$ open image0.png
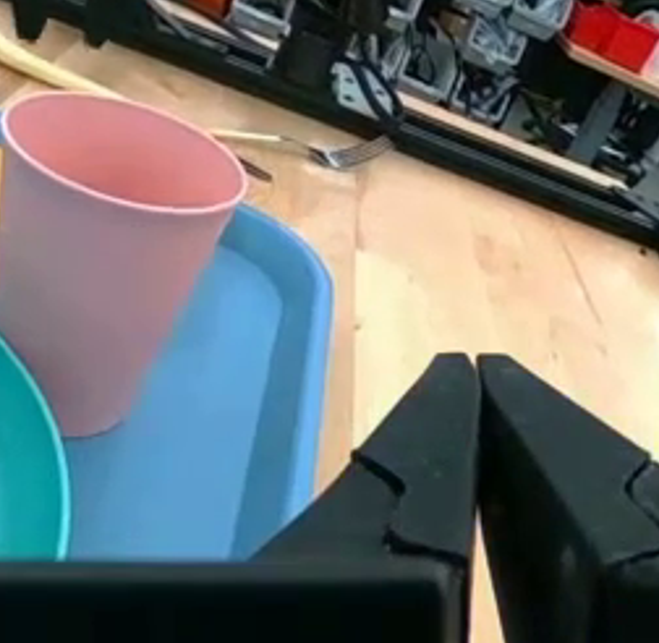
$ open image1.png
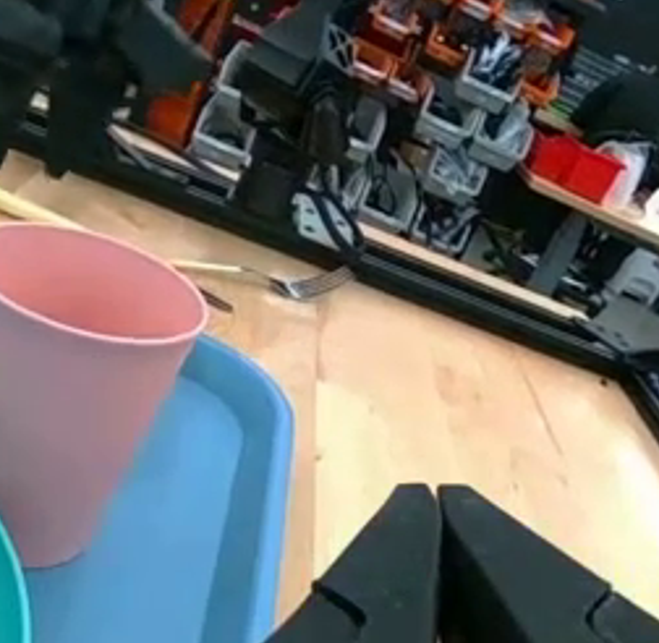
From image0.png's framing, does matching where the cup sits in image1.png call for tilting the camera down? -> no
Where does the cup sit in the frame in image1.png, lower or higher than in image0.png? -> lower
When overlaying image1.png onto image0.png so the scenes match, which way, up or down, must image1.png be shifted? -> up
